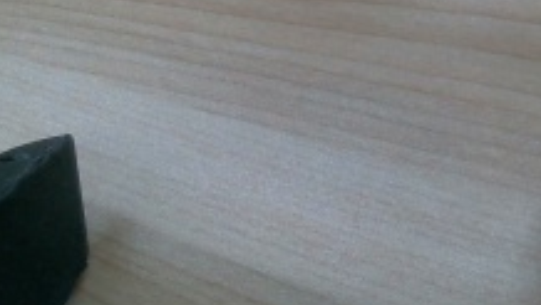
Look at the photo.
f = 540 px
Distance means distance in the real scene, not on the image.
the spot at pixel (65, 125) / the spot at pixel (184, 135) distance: 1 inch
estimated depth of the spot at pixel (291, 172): 4 inches
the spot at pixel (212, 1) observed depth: 5 inches
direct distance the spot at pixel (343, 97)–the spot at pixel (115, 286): 2 inches
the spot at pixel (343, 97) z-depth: 4 inches
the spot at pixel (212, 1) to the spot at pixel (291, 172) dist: 2 inches
